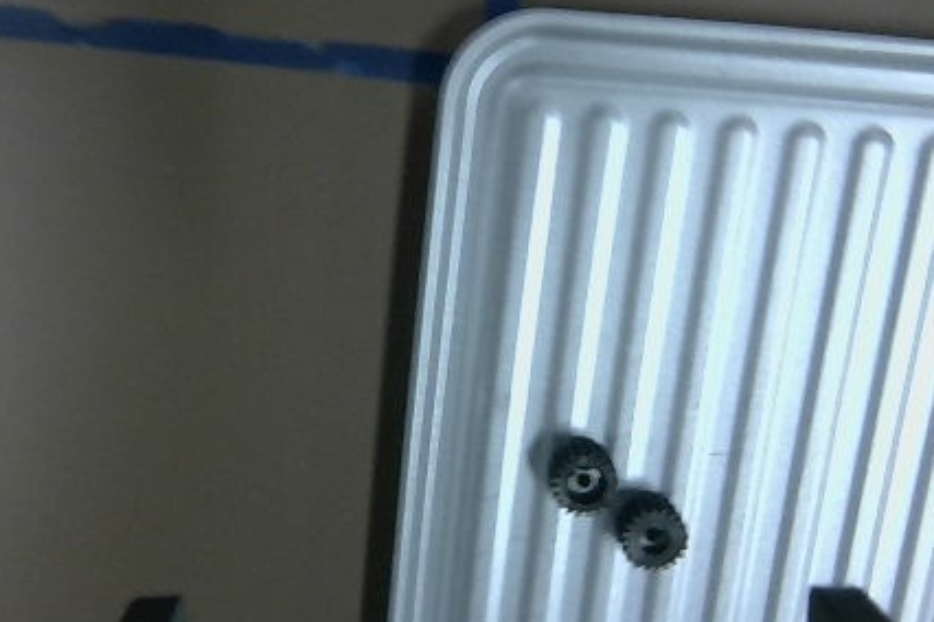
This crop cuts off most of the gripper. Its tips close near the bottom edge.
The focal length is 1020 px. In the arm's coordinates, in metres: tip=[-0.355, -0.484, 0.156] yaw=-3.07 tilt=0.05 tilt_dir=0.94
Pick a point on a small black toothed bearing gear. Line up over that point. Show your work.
Small black toothed bearing gear: pixel (582, 480)
Where the gripper would land: (468, 358)
Offset right in the picture ≈ 0.034 m
Offset up in the picture ≈ -0.039 m
Picture right, in the arm's axes = (cos(yaw), sin(yaw)) = (cos(-3.07), sin(-3.07)) = (-0.997, -0.072)
Picture up, in the arm's axes = (-sin(yaw), cos(yaw)) = (0.072, -0.997)
Move = offset right × picture right + offset up × picture up = 0.034 × (-0.997, -0.072) + (-0.039) × (0.072, -0.997) = (-0.037, 0.036) m
New position = tip + move = (-0.355, -0.484) + (-0.037, 0.036) = (-0.392, -0.448) m
Length of the move = √((-0.037)² + 0.036²) = 0.052 m
Already lined up (within 0.02 m)? 0.052 ≥ 0.02, so no
